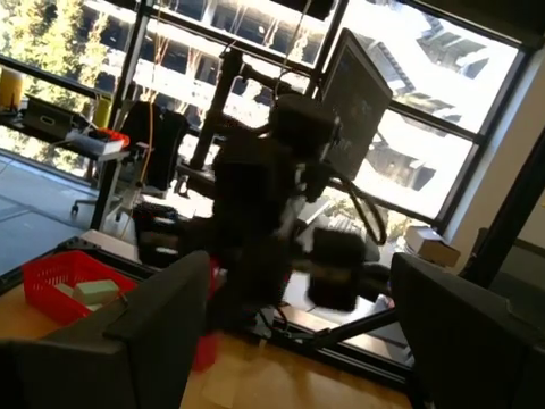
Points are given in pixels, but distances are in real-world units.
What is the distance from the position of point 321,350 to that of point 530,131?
123.86 inches

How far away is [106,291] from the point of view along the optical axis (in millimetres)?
588

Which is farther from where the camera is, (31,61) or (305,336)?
(31,61)

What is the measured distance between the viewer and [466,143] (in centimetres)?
343.8

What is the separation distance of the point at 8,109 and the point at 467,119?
3554mm

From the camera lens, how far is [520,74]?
317.7 centimetres

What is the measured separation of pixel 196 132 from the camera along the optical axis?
3.290 meters

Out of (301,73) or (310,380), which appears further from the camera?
(301,73)

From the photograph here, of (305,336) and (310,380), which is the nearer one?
(310,380)

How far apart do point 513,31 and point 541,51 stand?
0.905 ft

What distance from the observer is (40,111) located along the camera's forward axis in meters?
1.902

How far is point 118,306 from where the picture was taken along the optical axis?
0.071 meters

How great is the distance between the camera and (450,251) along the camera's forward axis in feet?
10.863

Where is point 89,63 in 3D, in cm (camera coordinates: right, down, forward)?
(-168.7, -130.0, 332.4)

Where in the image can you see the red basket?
(67, 282)

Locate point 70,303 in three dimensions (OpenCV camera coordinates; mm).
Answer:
(-297, 147, 529)

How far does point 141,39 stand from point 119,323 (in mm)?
3736

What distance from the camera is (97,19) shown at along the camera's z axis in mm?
3249
